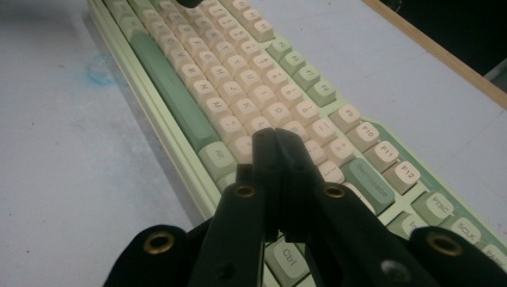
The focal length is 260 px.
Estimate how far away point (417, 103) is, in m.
0.292
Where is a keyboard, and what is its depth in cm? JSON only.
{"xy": [224, 81], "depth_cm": 19.8}
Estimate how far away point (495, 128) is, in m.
0.298
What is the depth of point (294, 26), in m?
0.327
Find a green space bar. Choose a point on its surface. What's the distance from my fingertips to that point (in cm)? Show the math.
Where the fingertips would meet: at (273, 158), depth ≈ 11.2 cm
Green space bar: at (194, 124), depth ≈ 17.0 cm
Forward = object depth − fingertip depth = 17.0 − 11.2 = 5.8 cm
Right of the fingertips ≈ -4.7 cm
Down from the fingertips ≈ -1.8 cm
Straight-line distance = √(forward² + right² + down²) = √(5.8² + (-4.7)² + (-1.8)²) = 7.7 cm
